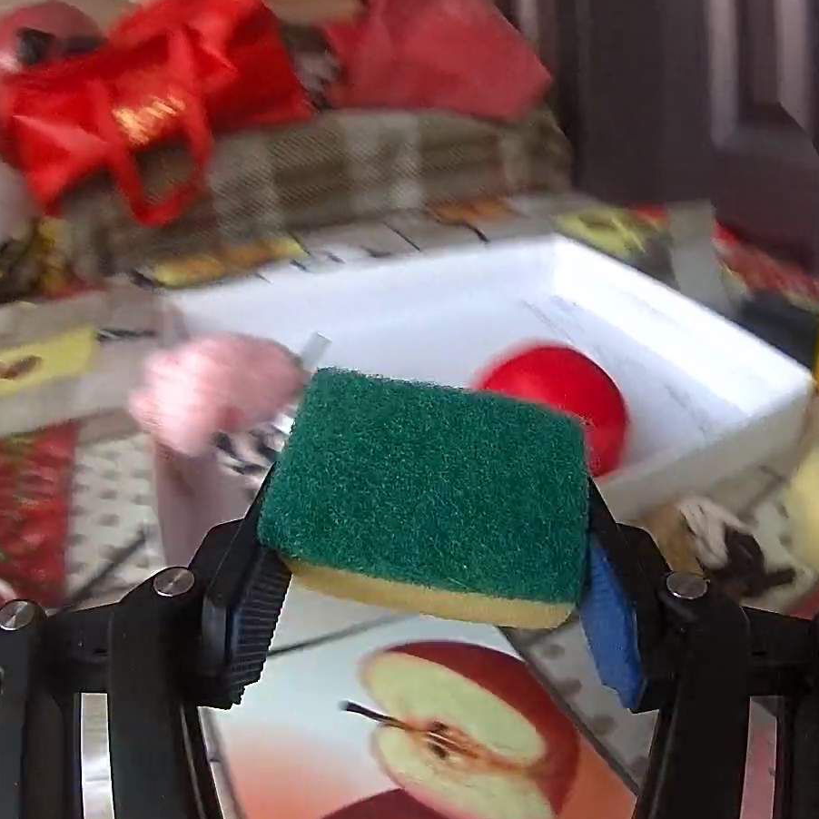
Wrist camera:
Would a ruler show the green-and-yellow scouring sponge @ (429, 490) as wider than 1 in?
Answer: yep
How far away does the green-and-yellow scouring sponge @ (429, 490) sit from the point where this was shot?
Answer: Looks like 99 mm.
